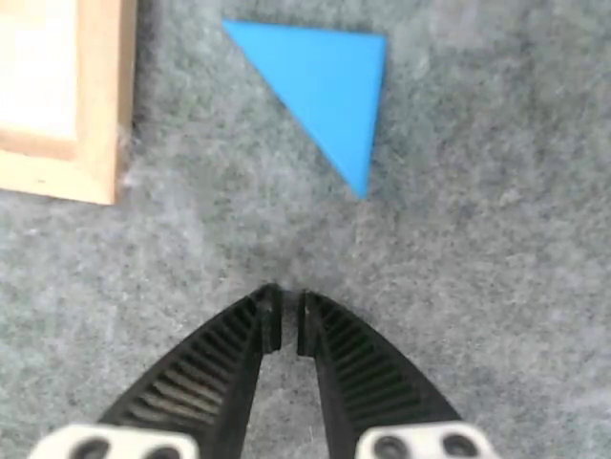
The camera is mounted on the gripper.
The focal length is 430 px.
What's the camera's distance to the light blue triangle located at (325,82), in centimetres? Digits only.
9.1
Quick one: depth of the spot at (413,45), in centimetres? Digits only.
9.7
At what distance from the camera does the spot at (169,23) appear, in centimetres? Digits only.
9.5
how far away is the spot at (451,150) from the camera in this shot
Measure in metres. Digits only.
0.105
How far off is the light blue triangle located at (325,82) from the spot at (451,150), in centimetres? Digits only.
3.6
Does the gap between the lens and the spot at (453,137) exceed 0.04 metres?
Yes.
